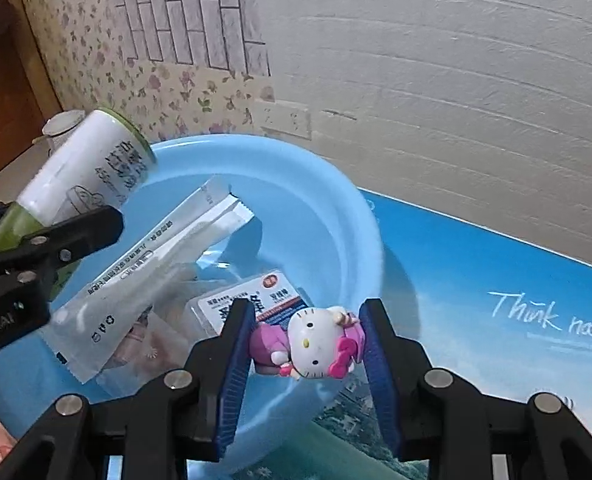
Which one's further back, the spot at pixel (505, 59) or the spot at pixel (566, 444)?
Farther: the spot at pixel (505, 59)

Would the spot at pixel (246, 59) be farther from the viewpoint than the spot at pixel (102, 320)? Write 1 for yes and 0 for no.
1

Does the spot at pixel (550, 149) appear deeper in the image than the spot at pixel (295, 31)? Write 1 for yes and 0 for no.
0

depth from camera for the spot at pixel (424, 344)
It's roughly 9 inches from the lens.

